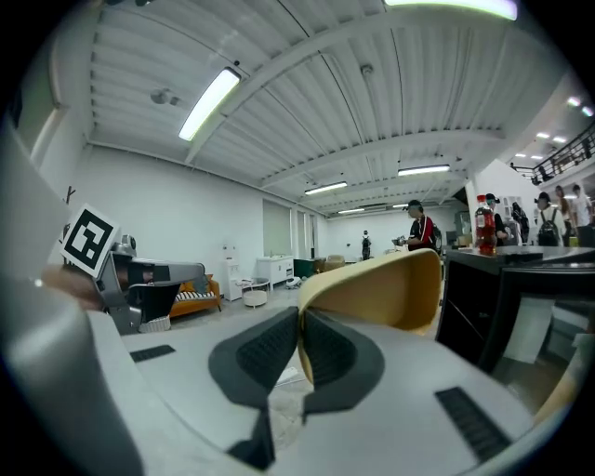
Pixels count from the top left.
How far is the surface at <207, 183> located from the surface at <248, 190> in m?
1.07 meters
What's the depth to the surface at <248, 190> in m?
3.40 meters
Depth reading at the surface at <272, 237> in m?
4.07 meters
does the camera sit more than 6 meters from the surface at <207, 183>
no
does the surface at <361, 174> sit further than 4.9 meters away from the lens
no
